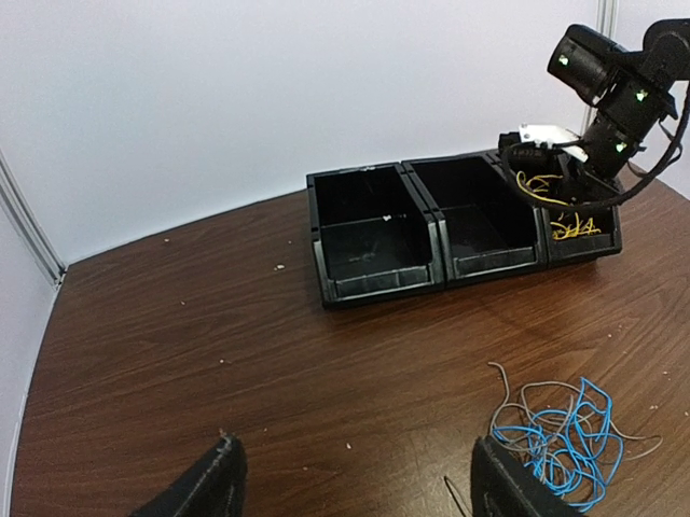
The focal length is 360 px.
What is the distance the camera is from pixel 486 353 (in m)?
0.316

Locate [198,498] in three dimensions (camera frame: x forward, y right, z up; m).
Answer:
(0.063, -0.034, -0.049)

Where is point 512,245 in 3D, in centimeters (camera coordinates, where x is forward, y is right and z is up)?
(40.9, 19.1, 2.9)

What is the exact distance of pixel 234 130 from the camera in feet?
1.663

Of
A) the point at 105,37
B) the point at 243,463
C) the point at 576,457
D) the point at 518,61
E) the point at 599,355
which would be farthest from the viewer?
the point at 518,61

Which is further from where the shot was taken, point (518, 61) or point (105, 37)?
point (518, 61)

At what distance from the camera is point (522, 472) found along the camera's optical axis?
6.9 cm

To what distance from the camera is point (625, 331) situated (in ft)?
1.013

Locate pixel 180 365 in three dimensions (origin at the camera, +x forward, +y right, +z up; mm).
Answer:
(332, -177, -98)

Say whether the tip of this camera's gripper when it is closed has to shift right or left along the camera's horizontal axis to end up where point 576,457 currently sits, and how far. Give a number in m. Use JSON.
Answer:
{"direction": "right", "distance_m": 0.176}

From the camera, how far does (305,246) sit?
0.462 m

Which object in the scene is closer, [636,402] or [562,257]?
[636,402]

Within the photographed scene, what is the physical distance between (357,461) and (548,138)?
361mm

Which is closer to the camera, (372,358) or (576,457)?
(576,457)

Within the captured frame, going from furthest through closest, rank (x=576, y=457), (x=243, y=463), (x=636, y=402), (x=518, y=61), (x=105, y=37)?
(x=518, y=61)
(x=105, y=37)
(x=636, y=402)
(x=576, y=457)
(x=243, y=463)

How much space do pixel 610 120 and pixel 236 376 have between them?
443 millimetres

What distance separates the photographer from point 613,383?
269 mm

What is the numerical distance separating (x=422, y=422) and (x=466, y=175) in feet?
1.077

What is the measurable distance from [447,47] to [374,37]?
135 millimetres

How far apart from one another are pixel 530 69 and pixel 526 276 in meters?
0.479

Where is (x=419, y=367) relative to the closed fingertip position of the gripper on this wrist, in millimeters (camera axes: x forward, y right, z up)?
(220, 58, -35)

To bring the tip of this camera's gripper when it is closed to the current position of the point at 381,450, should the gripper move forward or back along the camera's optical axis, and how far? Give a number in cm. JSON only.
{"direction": "forward", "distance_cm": 16.6}

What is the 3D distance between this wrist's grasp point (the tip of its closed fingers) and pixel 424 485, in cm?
18.4

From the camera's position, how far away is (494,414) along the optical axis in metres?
0.270

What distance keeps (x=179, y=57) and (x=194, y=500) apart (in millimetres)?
534

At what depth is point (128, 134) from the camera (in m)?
0.447

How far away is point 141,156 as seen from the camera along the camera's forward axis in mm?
476
